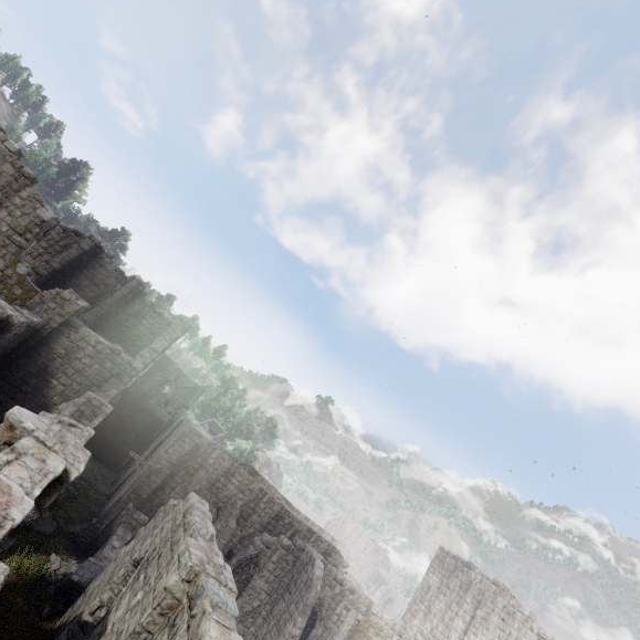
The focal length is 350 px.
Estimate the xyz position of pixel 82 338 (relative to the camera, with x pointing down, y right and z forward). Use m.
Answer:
(1.07, -13.20, 19.85)

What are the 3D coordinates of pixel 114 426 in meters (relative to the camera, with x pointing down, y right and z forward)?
(10.22, -19.71, 34.09)

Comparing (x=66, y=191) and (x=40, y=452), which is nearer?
(x=40, y=452)

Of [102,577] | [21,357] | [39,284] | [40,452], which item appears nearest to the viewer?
[40,452]

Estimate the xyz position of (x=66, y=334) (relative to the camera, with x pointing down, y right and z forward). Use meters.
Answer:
(0.82, -13.86, 19.59)

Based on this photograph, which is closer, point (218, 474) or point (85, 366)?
point (85, 366)

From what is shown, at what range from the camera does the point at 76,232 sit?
28.2 metres

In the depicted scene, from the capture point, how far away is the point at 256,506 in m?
25.1

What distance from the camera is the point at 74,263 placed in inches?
1094

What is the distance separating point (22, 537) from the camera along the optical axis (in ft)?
49.1

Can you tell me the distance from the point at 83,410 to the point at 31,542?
6.26 meters

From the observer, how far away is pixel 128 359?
2070 cm

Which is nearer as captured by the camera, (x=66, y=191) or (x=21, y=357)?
(x=21, y=357)

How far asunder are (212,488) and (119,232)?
2572 inches

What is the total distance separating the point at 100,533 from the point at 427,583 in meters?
22.0

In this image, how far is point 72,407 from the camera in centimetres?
1529

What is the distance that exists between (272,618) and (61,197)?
6120 cm

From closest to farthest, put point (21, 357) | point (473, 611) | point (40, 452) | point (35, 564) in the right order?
point (40, 452) < point (35, 564) < point (21, 357) < point (473, 611)

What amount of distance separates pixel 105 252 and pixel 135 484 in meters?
18.8

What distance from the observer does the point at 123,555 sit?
42.9 ft

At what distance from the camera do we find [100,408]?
52.5 feet

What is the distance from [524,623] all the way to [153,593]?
73.6 ft

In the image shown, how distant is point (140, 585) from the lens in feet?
30.9
